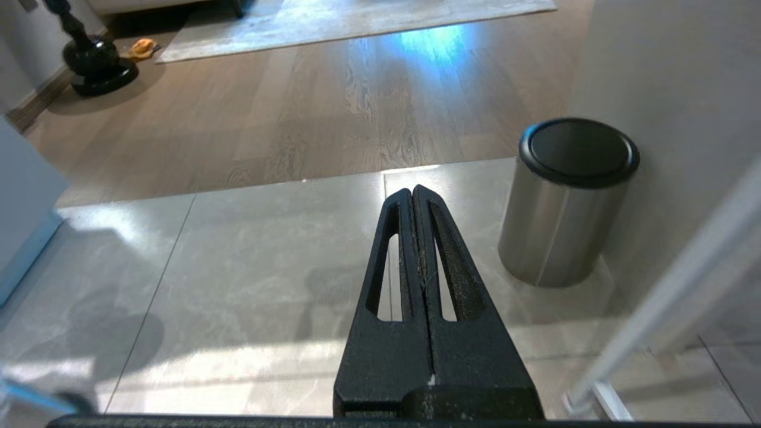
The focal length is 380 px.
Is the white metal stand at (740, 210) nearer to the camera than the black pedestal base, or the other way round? The white metal stand.
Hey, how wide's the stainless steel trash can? Approximately 200 mm.
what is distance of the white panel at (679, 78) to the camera Approximately 599 mm.
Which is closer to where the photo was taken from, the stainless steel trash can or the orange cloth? The stainless steel trash can.
